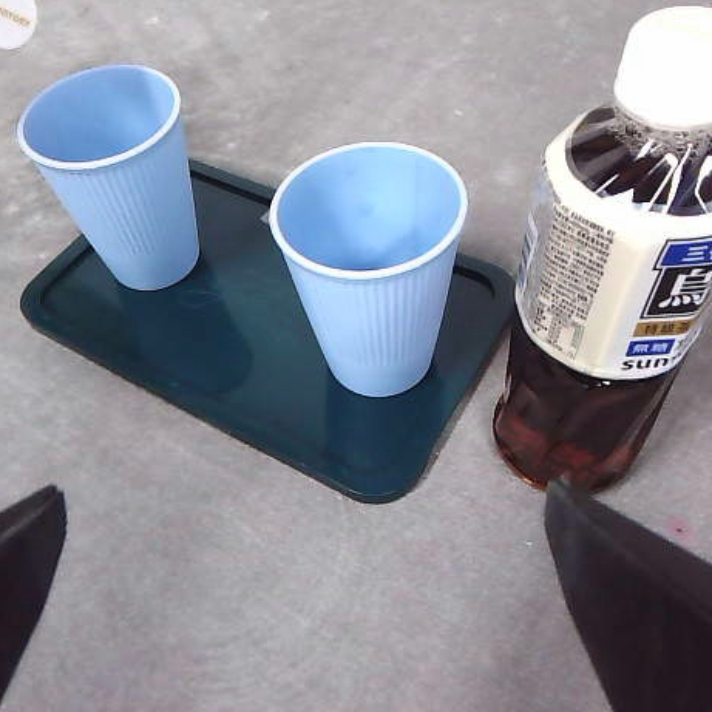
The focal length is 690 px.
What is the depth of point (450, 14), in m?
0.563
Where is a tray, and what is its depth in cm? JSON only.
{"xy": [221, 342], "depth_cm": 38.8}
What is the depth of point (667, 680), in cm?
8.8
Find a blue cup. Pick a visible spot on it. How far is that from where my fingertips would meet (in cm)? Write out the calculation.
Where the fingertips would meet: at (309, 506), depth: about 12.3 cm
Blue cup: at (101, 133), depth: about 39.1 cm
Ahead = object depth - fingertip depth = 39.1 - 12.3 = 26.8 cm
Right of the fingertips: about -11.4 cm
Down from the fingertips: about -14.5 cm
Total distance = sqrt(ahead^2 + right^2 + down^2) = sqrt(26.8^2 + (-11.4)^2 + (-14.5)^2) = 32.5 cm
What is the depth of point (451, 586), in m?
0.301
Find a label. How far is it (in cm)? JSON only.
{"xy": [620, 278], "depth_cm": 20.5}
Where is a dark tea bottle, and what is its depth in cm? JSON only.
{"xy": [650, 193], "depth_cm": 18.9}
